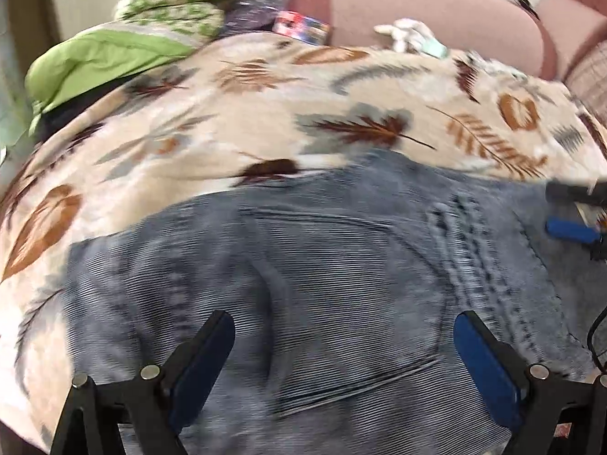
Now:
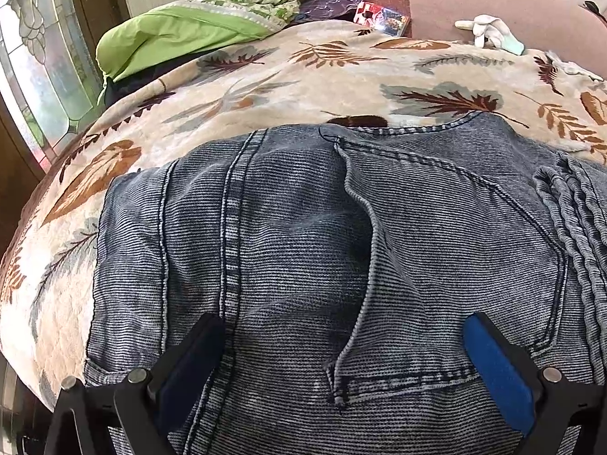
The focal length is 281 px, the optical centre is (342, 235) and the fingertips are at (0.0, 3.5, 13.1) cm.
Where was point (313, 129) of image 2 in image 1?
[230, 199]
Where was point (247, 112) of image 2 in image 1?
[173, 161]
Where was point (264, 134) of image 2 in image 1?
[191, 207]
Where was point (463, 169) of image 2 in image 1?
[358, 218]
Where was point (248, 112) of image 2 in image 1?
[173, 161]
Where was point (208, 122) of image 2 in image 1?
[138, 168]
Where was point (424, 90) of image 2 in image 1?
[336, 116]
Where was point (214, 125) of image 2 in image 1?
[145, 179]
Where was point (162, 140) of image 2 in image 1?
[99, 187]
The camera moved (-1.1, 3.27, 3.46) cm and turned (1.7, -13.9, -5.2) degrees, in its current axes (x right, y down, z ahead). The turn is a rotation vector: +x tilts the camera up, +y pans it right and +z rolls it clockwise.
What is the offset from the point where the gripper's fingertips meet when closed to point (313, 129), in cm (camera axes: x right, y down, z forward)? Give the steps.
Same point in image 1: (230, 199)
Lens distortion: small
Without the rotation = (230, 199) rotated by (-1.7, 13.9, 5.2) degrees = (307, 203)
Shift in y = 203 - 129 = 74 px
Pixels from centre = 203 - 235 = -32 px
Depth = (focal length × move down - pixels from centre × move ahead) / shift = (281 × 3.27 - (-32) × 3.46) / 74 = (918.87 - (-110.72)) / 74 = 1029.59 / 74 = 13.9 cm
Right of the camera ≈ -1.5 cm
Down from the camera ≈ -5.5 cm
Offset = (right, down, depth) - fingertips = (-1.5, -5.5, 13.9) - (0.0, 3.5, 13.1) = (-1.5, -9.0, 0.8) cm
Between the fingers? no
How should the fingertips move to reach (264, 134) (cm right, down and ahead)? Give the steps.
Same point in image 1: (191, 207)
Lens distortion: significant, but it mostly cancels in the depth
Without the rotation = (191, 207) rotated by (-1.7, 13.9, 5.2) degrees = (273, 208)
Shift in y = 208 - 134 = 74 px
Pixels from centre = 208 - 235 = -27 px
Depth = (focal length × move down - pixels from centre × move ahead) / shift = (281 × 3.27 - (-27) × 3.46) / 74 = (918.87 - (-93.42)) / 74 = 1012.29 / 74 = 13.7 cm
Right of the camera ≈ -4.1 cm
Down from the camera ≈ -5.3 cm
Offset = (right, down, depth) - fingertips = (-4.1, -5.3, 13.7) - (0.0, 3.5, 13.1) = (-4.1, -8.8, 0.6) cm
Between the fingers? no
